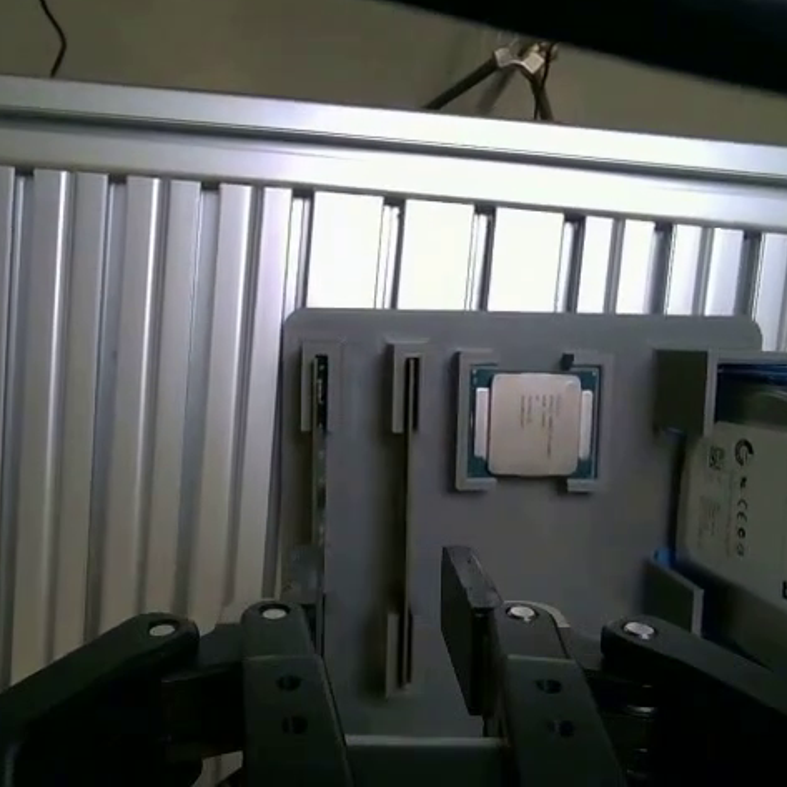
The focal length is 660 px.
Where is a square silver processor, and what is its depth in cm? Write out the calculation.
Location: (536, 408)
Edges: (532, 474), (536, 373)
Size in the image = sqrt((536 - 532)**2 + (474 - 373)**2) = 101 px
Real size ~ 4.2 cm
Distance from the camera = focal length * real size / size in the image = 660 * 4.2 / 101 = 27.4 cm
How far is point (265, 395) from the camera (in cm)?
28.9
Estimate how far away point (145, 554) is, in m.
0.29
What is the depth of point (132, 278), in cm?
28.6
